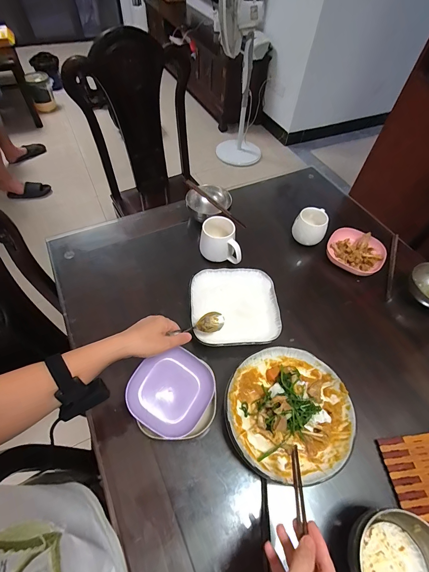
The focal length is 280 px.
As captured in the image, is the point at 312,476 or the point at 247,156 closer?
the point at 312,476

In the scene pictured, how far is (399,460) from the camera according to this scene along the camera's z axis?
1.657 feet

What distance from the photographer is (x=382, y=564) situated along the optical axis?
0.401 meters

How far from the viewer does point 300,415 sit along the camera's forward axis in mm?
493

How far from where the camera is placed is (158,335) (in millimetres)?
464

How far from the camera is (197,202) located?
831 mm

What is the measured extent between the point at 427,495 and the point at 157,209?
89.2 cm

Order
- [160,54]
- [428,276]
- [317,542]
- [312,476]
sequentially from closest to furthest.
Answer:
1. [317,542]
2. [312,476]
3. [428,276]
4. [160,54]

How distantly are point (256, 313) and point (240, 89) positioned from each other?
2340 millimetres

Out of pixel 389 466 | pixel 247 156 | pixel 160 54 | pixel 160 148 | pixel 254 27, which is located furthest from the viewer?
pixel 247 156

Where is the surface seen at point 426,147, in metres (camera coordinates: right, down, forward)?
(0.994, -0.648, 1.329)

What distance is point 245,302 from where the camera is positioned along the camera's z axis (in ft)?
2.167

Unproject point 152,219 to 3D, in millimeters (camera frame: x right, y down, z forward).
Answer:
(-182, -197, 837)

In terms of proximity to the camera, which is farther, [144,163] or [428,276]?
[144,163]

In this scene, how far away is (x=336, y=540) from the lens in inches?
18.59

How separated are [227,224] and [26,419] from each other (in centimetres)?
55.4

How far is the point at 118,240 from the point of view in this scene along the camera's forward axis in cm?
78.2

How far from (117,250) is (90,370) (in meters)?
0.426

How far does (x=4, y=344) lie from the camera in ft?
1.765

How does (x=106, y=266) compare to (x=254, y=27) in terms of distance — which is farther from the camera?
(x=254, y=27)

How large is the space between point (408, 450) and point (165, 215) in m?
0.794

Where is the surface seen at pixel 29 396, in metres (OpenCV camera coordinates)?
(-0.233, 0.139, 0.357)

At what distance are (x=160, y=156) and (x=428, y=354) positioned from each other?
54.57 inches
